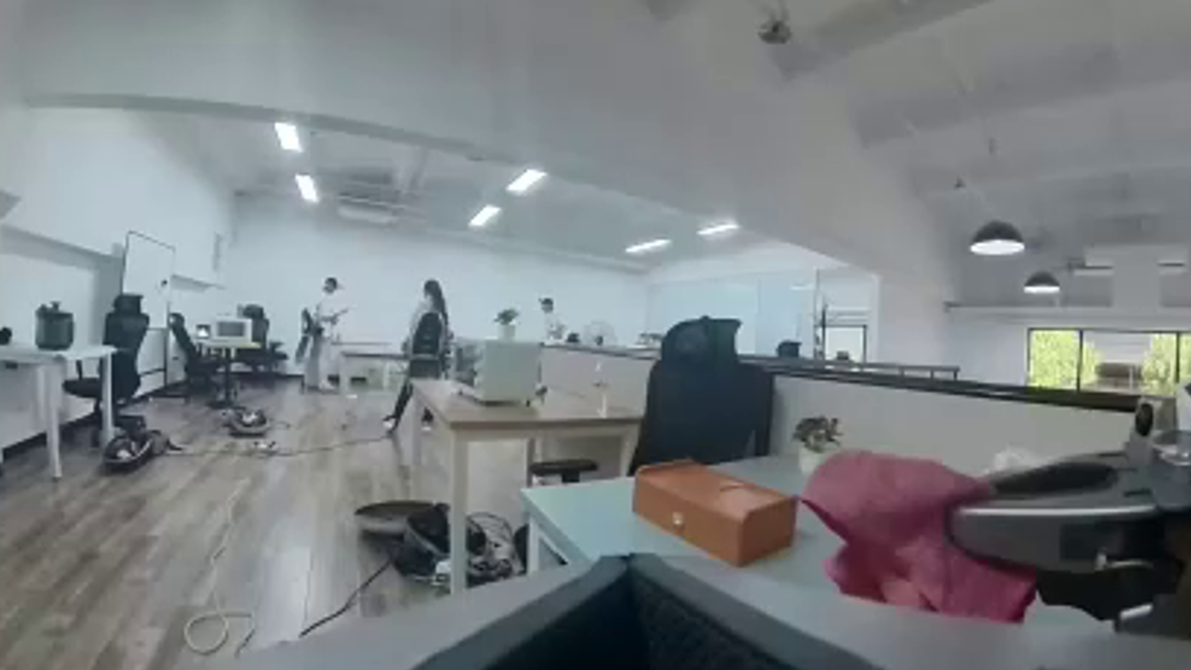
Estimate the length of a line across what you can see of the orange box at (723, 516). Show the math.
Actual size ≈ 26.6 cm
Opposite edges: (636, 486), (791, 540)
Size in the image = √((791 − 636)² + (540 − 486)²) = 164 px
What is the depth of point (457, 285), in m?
5.609
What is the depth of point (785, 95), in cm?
376.3
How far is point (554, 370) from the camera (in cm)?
256.5
